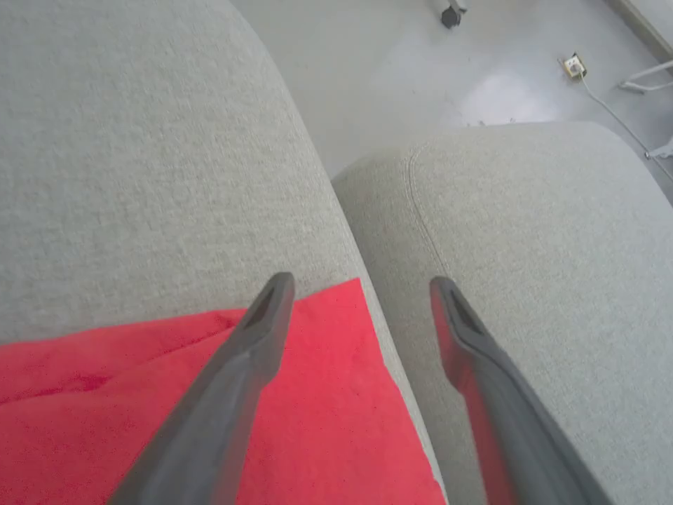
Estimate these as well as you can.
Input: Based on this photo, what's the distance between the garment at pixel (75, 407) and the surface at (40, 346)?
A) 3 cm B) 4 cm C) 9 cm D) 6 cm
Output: A)
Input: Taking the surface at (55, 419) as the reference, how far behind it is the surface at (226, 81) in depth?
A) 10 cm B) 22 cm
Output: A)
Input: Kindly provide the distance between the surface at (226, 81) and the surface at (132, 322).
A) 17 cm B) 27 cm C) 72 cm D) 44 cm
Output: A)
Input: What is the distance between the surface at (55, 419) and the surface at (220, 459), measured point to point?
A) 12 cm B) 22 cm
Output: A)
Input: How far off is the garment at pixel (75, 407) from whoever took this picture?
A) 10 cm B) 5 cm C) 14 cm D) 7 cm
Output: C)
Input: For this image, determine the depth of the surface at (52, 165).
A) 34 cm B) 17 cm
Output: B)
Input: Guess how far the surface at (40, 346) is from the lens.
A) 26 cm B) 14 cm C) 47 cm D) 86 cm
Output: B)
